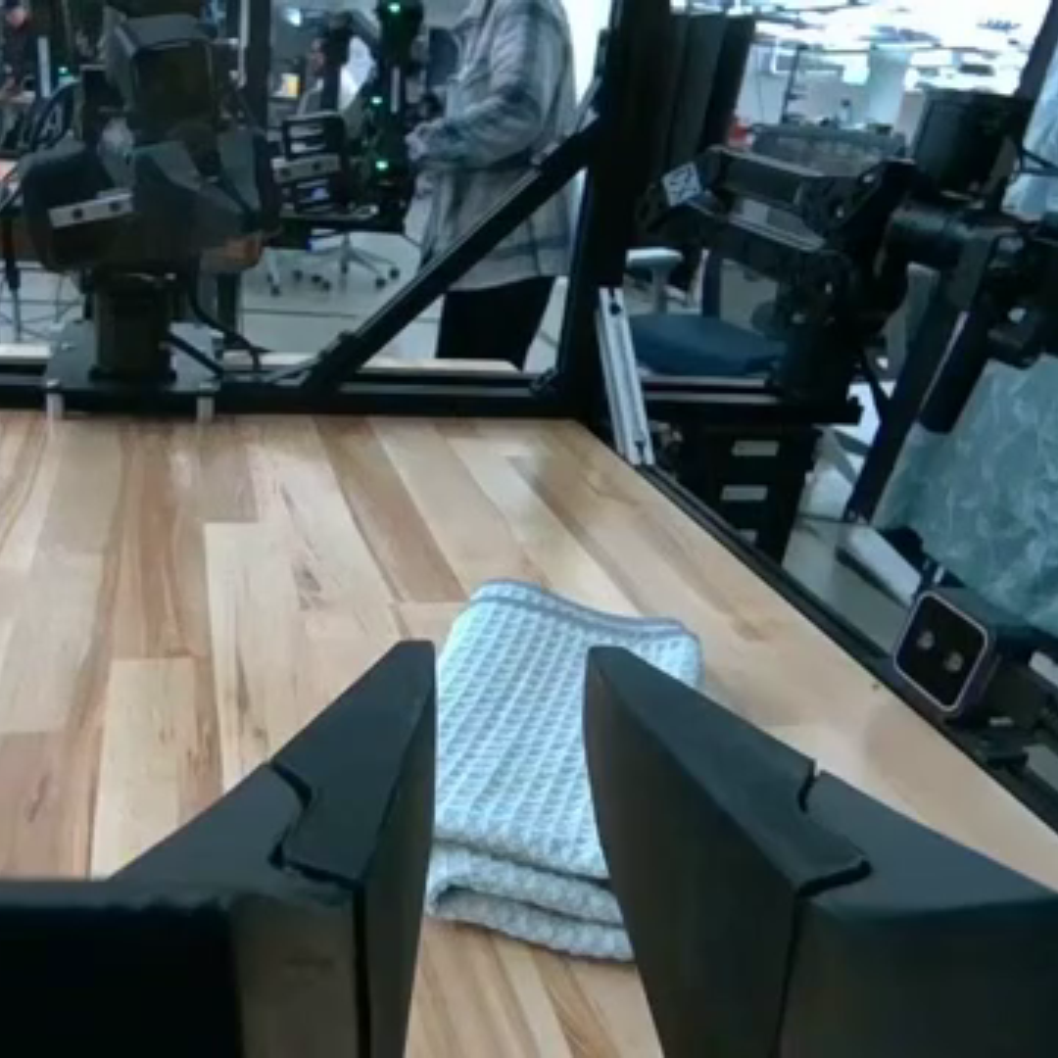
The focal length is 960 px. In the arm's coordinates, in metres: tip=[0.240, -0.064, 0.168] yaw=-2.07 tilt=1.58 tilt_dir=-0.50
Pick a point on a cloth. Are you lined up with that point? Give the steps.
Cloth: at (518, 862)
Spot straight below the gripper: below the image
Offset right in the image ≈ 0.033 m
Offset up in the image ≈ 0.156 m
Image right, in the arm's axes = (cos(yaw), sin(yaw)) = (cos(-2.07), sin(-2.07)) = (-0.479, -0.878)
Image up, in the arm's axes = (-sin(yaw), cos(yaw)) = (0.878, -0.479)
Move = offset right × image right + offset up × image up = 0.033 × (-0.479, -0.878) + 0.156 × (0.878, -0.479) = (0.121, -0.104) m
Goal = tip + move = (0.240, -0.064) + (0.121, -0.104) = (0.361, -0.168) m
Distance to move = √(0.121² + (-0.104)²) = 0.160 m
Lined up (within 0.02 m)? 0.160 ≥ 0.02, so no
